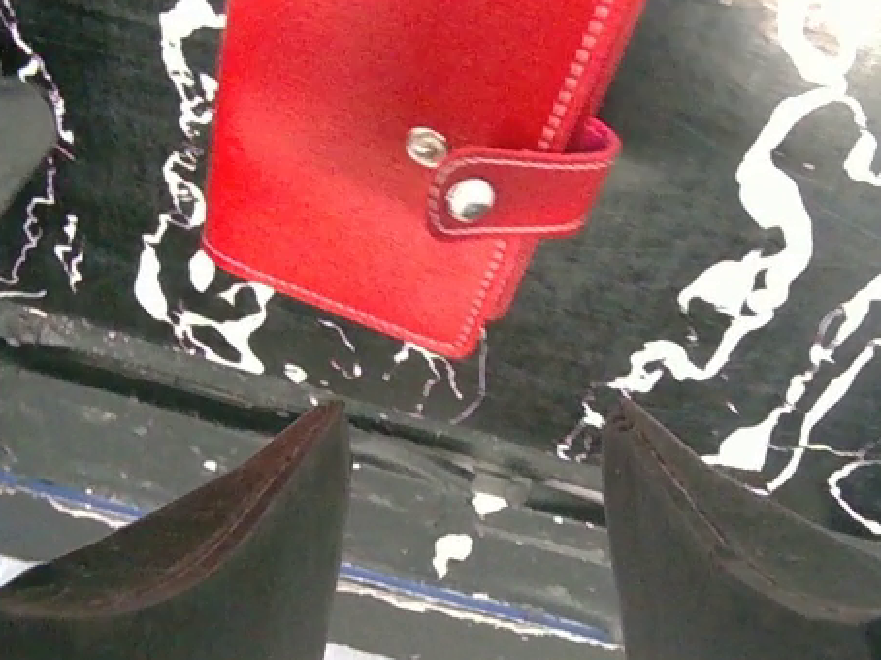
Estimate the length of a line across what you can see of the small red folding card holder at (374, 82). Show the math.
True size ≈ 8.4 cm
Edge pixels: (222, 49), (616, 137)
Apparent size = √((616 - 222)² + (137 - 49)²) = 404 px
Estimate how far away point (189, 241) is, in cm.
22.7
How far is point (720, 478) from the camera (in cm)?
10.7
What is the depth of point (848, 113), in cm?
17.9
